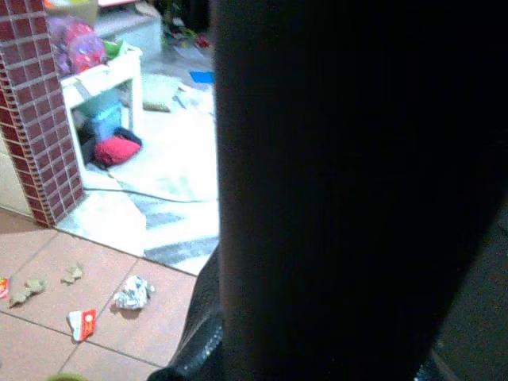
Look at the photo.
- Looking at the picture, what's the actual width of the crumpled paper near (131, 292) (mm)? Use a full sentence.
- The crumpled paper near (131, 292) has a width of 95mm.
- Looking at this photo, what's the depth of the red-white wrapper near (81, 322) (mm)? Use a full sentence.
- Relative to the camera, the red-white wrapper near (81, 322) sits at a depth of 847mm.
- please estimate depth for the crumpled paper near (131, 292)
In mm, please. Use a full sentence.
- The picture puts the crumpled paper near (131, 292) at a depth of 903mm.
